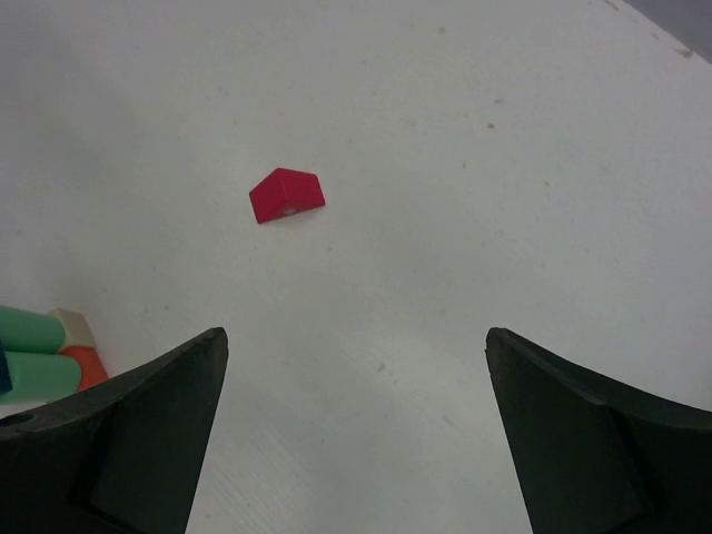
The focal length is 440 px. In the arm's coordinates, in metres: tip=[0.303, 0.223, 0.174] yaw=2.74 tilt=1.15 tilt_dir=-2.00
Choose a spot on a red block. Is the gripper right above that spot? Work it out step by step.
Red block: pixel (287, 191)
Spot straight below the gripper: (349, 364)
Gap right in the picture ≈ -0.048 m
Gap up in the picture ≈ 0.126 m
Picture right, in the arm's axes = (cos(yaw), sin(yaw)) = (cos(2.74), sin(2.74)) = (-0.920, 0.391)
Picture up, in the arm's axes = (-sin(yaw), cos(yaw)) = (-0.391, -0.920)
Move = gap right × picture right + gap up × picture up = -0.048 × (-0.920, 0.391) + 0.126 × (-0.391, -0.920) = (-0.005, -0.135) m
New position = tip + move = (0.303, 0.223) + (-0.005, -0.135) = (0.298, 0.088) m
Length of the move = √((-0.005)² + (-0.135)²) = 0.135 m
Lined up (within 0.02 m)? 0.135 ≥ 0.02, so no
